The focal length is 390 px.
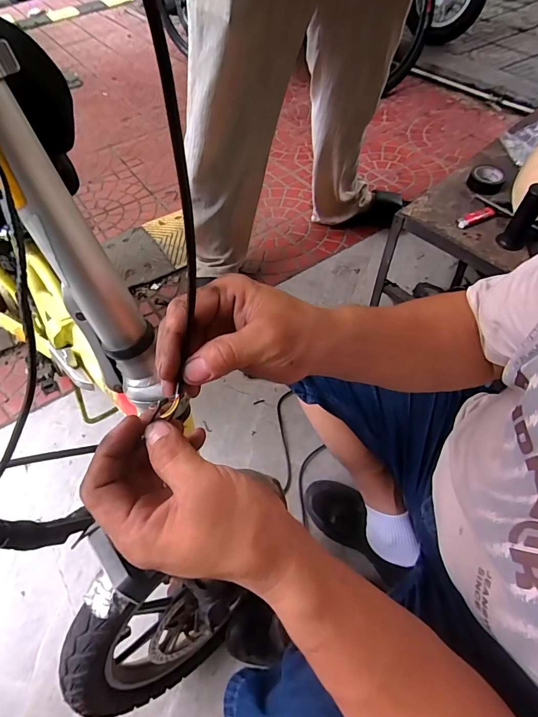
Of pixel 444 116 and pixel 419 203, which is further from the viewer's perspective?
pixel 444 116

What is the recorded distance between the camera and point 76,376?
1.821ft

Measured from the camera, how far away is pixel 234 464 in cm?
88.1

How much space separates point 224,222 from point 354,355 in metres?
0.790

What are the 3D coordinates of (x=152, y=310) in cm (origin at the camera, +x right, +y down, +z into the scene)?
(-33.9, -14.0, 112.1)

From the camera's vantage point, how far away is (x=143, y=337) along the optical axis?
1.094 feet

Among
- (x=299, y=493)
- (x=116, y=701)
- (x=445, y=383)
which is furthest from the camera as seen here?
(x=299, y=493)

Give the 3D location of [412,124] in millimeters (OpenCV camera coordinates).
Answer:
(633, -1026, 1690)

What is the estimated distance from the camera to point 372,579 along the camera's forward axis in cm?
75.2

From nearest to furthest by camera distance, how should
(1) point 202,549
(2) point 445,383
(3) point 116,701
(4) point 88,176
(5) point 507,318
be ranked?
(1) point 202,549
(5) point 507,318
(2) point 445,383
(3) point 116,701
(4) point 88,176

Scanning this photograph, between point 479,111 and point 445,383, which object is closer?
point 445,383

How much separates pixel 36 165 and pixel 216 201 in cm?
76.3

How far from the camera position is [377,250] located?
3.946 ft

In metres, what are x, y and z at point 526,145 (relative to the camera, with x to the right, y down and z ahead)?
(0.566, -0.468, 0.844)

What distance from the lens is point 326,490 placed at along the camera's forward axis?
805mm

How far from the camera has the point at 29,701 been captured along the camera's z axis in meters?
0.672

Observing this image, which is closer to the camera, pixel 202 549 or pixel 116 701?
pixel 202 549

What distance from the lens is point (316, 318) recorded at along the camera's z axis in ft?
0.964

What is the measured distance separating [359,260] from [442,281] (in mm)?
258

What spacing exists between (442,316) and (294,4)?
0.587 metres

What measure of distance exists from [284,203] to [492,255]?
2.884ft

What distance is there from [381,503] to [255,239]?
95.1cm

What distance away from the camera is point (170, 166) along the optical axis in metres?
1.556
